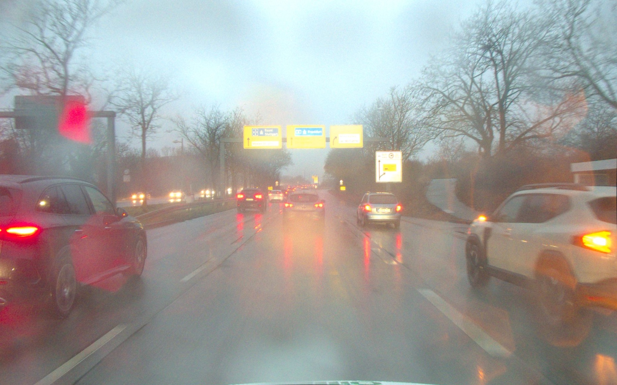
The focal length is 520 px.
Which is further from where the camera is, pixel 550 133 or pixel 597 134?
pixel 550 133

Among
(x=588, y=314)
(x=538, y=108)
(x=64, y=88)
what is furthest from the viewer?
(x=538, y=108)

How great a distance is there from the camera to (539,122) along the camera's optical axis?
107ft

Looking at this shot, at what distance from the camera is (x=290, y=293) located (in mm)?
46995

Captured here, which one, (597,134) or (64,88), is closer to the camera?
(64,88)

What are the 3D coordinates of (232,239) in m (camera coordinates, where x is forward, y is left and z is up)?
(46.90, 7.36, -4.32)

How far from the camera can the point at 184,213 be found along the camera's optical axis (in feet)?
105

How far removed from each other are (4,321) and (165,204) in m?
44.2

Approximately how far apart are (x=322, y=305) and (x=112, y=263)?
40019 millimetres

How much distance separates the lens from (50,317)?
559cm

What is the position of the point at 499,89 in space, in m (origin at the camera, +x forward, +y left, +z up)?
(26.35, -9.43, 4.81)

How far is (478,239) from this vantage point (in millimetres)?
8174

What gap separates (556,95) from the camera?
31.1 m

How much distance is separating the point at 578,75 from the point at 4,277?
22.3 meters

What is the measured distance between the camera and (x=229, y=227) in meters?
47.1

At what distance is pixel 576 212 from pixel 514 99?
27618 millimetres

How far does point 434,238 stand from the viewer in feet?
154

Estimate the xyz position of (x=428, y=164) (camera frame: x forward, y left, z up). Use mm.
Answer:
(47147, -10489, 2161)

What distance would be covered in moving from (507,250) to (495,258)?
21.5 inches

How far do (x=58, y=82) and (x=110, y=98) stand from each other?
486 centimetres

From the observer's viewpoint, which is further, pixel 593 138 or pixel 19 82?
pixel 593 138

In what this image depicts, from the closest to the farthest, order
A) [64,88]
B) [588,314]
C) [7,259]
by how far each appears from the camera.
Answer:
[7,259], [588,314], [64,88]

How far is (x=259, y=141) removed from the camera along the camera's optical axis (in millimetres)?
47263
